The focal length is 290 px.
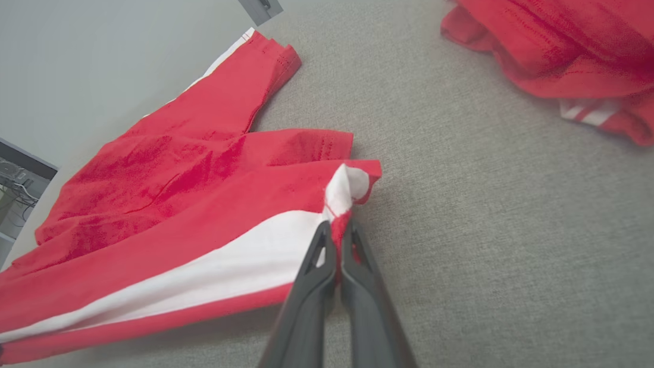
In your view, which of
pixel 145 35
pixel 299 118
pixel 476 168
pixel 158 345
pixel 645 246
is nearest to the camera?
pixel 645 246

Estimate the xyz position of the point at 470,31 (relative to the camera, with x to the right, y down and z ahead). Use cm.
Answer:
(10.1, -10.8, 21.1)

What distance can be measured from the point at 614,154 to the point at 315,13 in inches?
13.80

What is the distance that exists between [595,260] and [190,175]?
26.8cm

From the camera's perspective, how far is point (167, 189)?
24.8cm

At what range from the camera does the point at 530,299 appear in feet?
0.413

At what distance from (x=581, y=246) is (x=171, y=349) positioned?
0.816 ft

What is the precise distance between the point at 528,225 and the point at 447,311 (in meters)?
0.058

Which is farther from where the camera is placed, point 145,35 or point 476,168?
point 145,35

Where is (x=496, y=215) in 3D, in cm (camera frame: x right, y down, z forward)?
(8.7, 1.6, 14.8)

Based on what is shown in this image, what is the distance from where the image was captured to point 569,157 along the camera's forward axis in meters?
0.146

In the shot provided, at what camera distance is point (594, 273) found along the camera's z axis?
0.120 m

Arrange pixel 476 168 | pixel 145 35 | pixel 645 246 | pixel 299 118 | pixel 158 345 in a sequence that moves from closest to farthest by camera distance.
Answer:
pixel 645 246 → pixel 476 168 → pixel 158 345 → pixel 299 118 → pixel 145 35

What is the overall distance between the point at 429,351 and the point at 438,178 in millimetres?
92

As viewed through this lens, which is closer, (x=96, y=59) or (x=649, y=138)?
(x=649, y=138)

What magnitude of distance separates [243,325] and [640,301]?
0.656 ft

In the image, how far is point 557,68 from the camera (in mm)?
160

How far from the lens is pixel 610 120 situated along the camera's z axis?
14.0 centimetres

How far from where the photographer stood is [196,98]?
13.13 inches

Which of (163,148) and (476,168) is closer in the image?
(476,168)

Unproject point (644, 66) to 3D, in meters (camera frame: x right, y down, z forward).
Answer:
(0.149, -0.055, 0.131)

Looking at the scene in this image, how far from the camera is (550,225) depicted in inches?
5.35

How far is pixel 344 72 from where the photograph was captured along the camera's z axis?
0.859 ft
